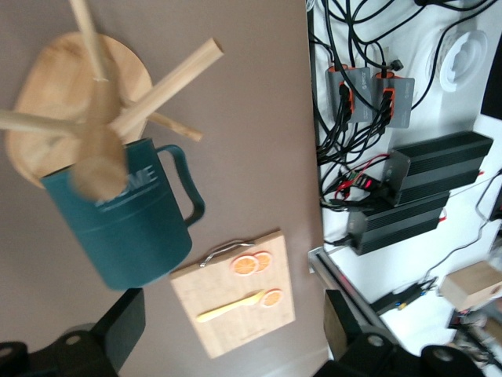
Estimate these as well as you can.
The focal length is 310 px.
lateral correction for the cup @ x=133, y=236 ... 66 mm left
Up/down to aim the jaws at the cup @ x=133, y=236 (camera frame) ... up
fingertip plane to the cup @ x=133, y=236 ... 31 mm
